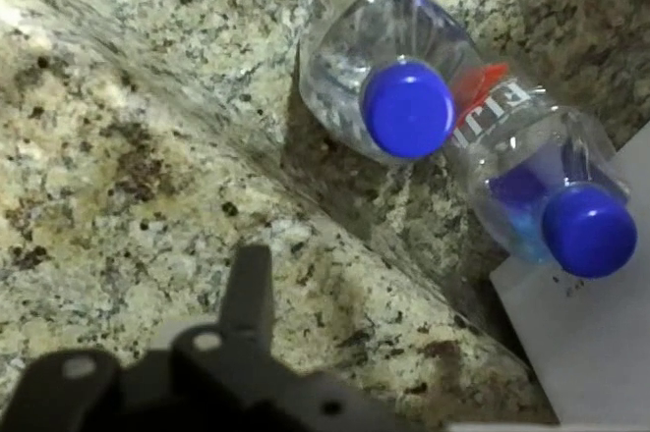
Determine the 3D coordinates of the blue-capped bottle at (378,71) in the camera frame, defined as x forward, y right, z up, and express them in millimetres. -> (241, 14, 44)
